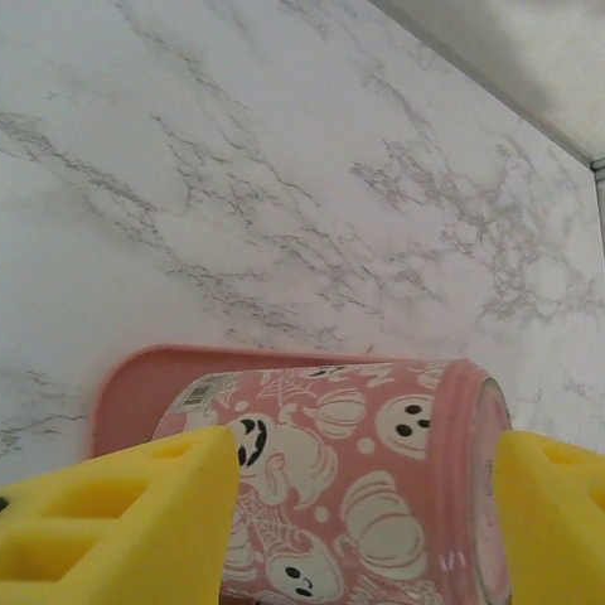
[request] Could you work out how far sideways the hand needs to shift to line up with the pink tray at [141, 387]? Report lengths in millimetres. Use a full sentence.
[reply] To line the gripper up with the pink tray at [141, 387], it needs to move 112mm left.
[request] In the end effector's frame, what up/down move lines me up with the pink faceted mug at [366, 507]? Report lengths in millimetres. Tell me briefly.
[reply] It's 41mm down.
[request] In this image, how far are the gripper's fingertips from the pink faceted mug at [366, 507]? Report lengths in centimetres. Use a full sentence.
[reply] The gap from the gripper tips to the pink faceted mug at [366, 507] is around 4.6cm.
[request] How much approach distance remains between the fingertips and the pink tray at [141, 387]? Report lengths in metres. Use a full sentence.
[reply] The approach-axis offset between the TCP and the pink tray at [141, 387] is 0.119m.
